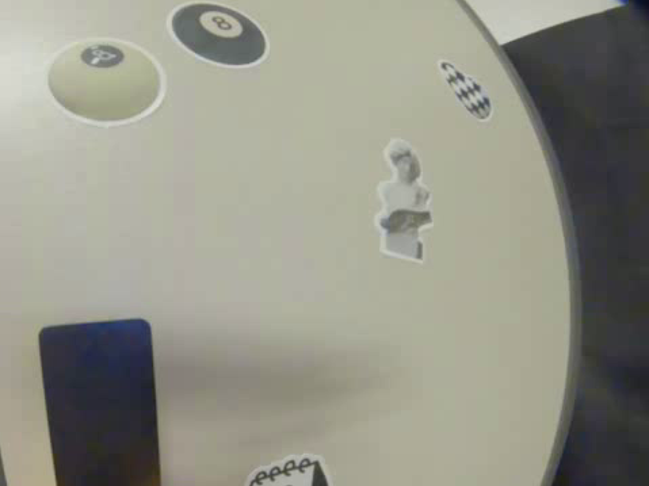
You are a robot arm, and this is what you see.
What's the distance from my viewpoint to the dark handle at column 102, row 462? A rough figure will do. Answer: about 11 cm
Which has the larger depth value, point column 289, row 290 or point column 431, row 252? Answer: point column 431, row 252
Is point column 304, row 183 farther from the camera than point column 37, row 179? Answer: yes
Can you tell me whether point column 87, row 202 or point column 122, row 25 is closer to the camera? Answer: point column 87, row 202
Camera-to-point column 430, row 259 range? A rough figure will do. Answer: about 24 cm
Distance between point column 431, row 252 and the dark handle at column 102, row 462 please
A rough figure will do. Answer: about 19 cm
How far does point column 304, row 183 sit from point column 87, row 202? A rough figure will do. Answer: about 9 cm
